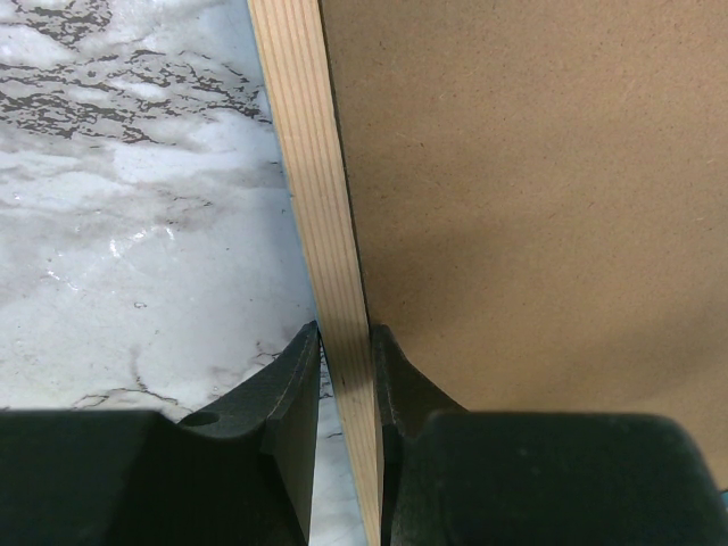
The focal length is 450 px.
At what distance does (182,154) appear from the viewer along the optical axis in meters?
0.12

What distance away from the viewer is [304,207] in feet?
0.39

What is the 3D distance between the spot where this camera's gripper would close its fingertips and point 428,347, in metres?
0.03

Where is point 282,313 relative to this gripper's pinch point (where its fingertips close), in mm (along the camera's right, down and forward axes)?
(-22, -7, 1)

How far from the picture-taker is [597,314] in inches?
6.69

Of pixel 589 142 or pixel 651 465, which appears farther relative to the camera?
pixel 589 142

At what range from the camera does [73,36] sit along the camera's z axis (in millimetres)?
103

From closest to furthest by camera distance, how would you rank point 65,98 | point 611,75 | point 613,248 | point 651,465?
point 651,465
point 65,98
point 611,75
point 613,248

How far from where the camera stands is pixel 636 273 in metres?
0.17

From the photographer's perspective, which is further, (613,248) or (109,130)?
(613,248)

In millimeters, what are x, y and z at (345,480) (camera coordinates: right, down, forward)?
(-10, 89, 195)

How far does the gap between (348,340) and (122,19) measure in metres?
0.10

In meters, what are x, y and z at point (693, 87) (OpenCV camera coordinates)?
(0.100, -0.059, 0.135)

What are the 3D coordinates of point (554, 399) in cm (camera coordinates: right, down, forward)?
(7.9, 5.1, 18.7)

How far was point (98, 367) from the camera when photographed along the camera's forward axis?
0.470 ft

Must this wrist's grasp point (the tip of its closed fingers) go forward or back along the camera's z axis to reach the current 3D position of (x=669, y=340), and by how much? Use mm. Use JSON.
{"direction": "forward", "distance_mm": 37}

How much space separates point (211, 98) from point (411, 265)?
75mm

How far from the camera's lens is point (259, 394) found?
87mm

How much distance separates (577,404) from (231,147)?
6.78 inches

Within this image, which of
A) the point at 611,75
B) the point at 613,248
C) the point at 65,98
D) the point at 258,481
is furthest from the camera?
the point at 613,248

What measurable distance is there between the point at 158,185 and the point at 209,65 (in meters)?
0.04

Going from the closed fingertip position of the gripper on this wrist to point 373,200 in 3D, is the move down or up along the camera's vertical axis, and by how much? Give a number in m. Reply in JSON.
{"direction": "up", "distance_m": 0.042}

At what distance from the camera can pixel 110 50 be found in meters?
0.11

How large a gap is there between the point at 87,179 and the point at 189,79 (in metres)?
0.04

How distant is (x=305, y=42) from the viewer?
0.340ft

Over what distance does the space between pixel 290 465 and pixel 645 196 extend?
0.471 feet

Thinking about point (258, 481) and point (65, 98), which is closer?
point (258, 481)
